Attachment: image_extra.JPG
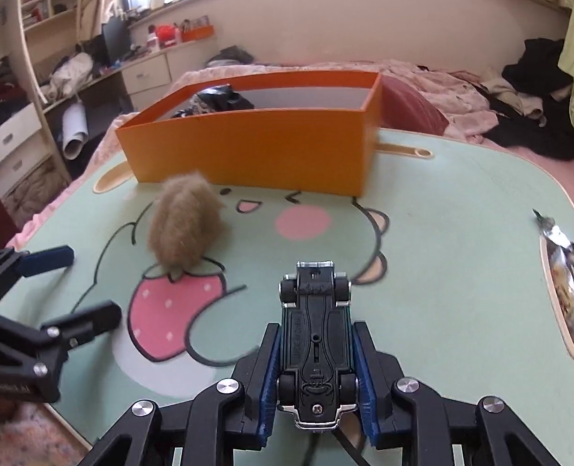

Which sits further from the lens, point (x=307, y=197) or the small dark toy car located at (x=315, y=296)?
point (x=307, y=197)

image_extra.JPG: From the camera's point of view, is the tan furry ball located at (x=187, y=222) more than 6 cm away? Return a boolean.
true

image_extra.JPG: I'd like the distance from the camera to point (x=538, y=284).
12.3 cm

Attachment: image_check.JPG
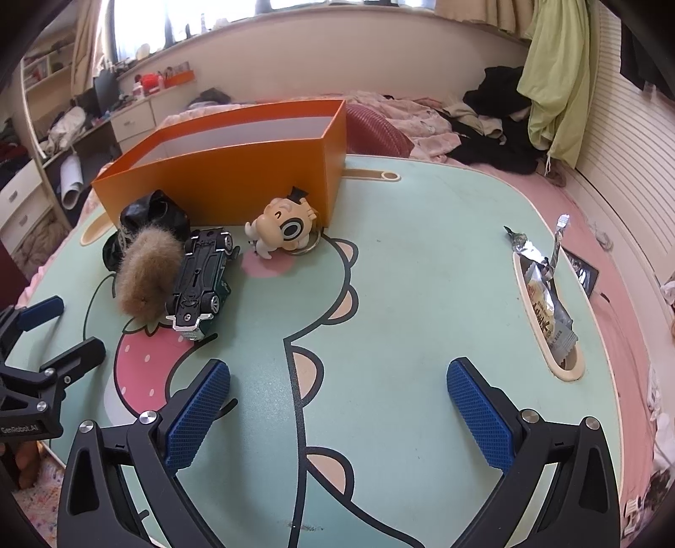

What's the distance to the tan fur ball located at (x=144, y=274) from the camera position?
11.2 cm

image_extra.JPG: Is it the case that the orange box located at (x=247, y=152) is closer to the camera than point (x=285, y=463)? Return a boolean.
false

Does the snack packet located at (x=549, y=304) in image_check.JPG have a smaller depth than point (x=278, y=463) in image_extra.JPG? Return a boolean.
false

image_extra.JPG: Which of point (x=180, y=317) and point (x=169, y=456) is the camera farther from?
point (x=180, y=317)

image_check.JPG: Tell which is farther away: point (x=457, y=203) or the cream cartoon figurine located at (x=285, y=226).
point (x=457, y=203)

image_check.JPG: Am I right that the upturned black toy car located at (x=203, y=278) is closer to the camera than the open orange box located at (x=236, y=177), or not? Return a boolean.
true

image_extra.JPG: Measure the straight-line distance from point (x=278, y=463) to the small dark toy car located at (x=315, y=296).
7.2 cm

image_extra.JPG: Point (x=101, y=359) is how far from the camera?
13.1 cm

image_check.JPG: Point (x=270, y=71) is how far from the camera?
99.5 cm

